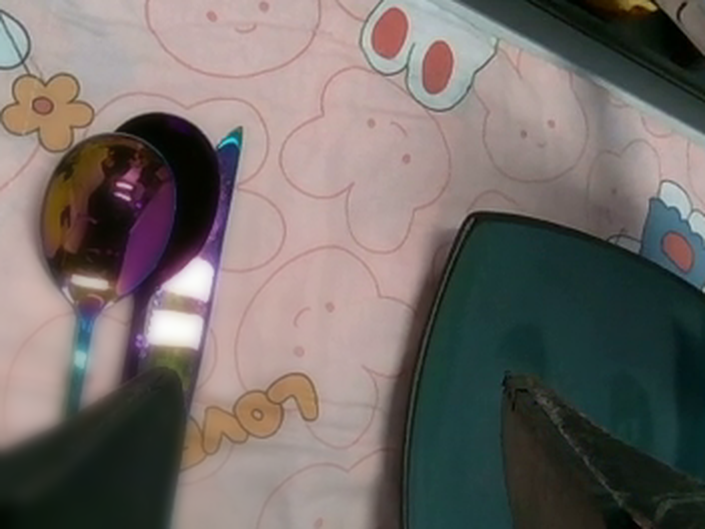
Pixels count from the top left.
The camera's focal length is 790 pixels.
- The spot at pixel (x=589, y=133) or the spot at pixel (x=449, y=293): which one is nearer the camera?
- I'd say the spot at pixel (x=449, y=293).
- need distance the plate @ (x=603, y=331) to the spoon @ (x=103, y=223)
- Around 22.1 centimeters.
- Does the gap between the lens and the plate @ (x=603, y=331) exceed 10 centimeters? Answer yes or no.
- Yes.
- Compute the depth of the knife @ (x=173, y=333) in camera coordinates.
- The camera is 25.9 centimeters from the knife @ (x=173, y=333).
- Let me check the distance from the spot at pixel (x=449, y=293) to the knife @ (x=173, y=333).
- Best guess: 10.5 centimeters.
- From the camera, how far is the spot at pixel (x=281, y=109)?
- Depth: 29.3 centimeters.
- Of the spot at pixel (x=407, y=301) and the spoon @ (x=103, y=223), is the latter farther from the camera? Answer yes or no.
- No.
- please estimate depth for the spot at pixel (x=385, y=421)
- About 29.6 centimeters.
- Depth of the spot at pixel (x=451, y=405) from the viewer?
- About 29.7 centimeters from the camera.
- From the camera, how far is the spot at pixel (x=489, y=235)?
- It's roughly 31.2 centimeters from the lens.
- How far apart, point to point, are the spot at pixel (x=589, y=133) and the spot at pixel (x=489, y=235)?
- ~10.6 centimeters
